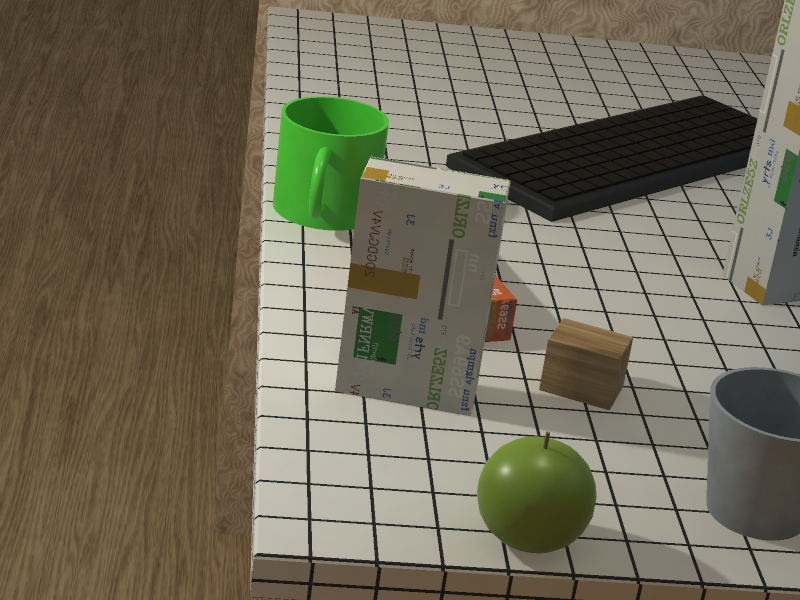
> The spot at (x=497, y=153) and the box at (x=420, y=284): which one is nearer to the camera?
The box at (x=420, y=284).
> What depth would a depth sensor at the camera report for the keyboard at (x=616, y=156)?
Approx. 5.1 feet.
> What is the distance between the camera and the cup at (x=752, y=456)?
Approx. 3.4 feet.
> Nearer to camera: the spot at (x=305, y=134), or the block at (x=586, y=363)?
The block at (x=586, y=363).
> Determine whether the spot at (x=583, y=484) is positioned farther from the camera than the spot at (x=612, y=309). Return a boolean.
False
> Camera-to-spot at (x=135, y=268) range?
Approx. 9.3 feet.
